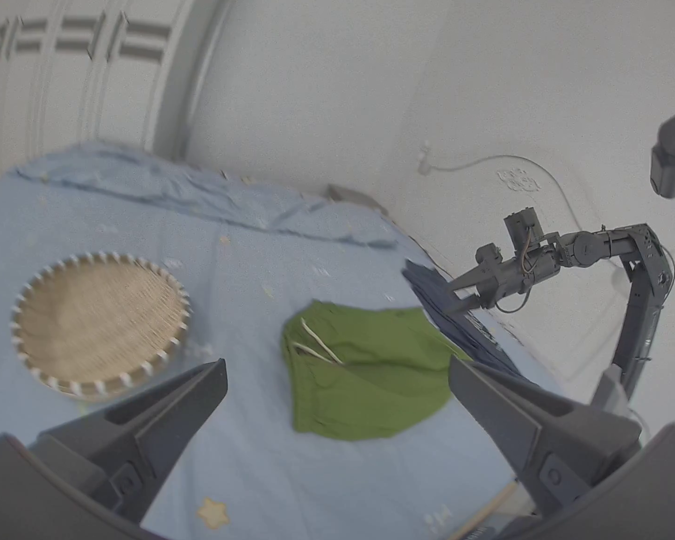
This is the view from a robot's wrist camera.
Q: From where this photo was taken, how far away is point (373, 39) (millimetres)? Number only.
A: 1302
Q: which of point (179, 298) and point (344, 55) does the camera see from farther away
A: point (344, 55)
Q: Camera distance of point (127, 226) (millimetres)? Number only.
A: 513
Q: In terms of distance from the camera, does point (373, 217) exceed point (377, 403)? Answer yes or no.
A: Yes.
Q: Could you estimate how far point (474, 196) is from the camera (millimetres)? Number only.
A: 1073
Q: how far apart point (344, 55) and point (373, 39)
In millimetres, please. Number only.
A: 276
